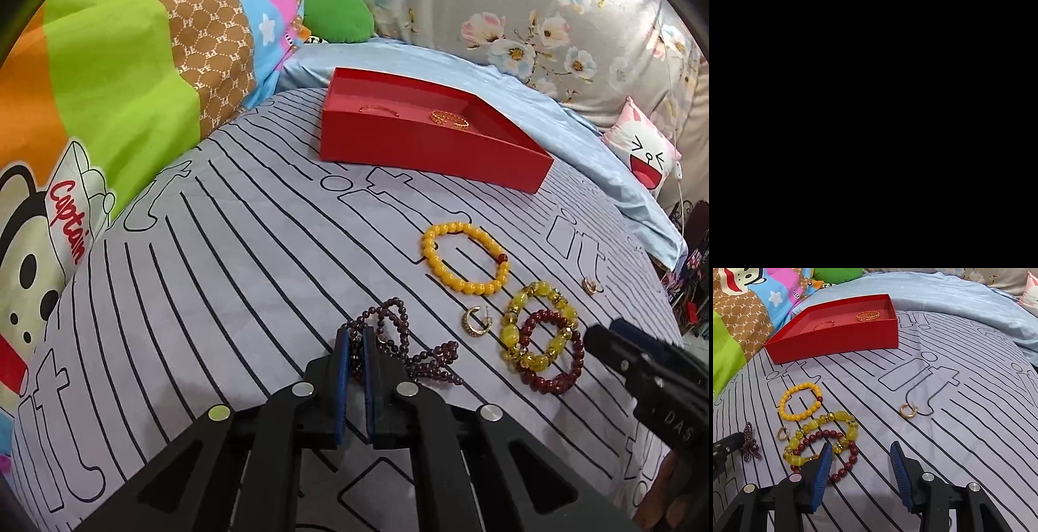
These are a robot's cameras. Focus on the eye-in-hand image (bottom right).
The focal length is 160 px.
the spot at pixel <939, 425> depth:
15.1 cm
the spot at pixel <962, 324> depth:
31.5 cm
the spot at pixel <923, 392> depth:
18.2 cm
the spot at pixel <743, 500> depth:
4.5 cm
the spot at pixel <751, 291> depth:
29.6 cm
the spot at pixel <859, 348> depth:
25.0 cm
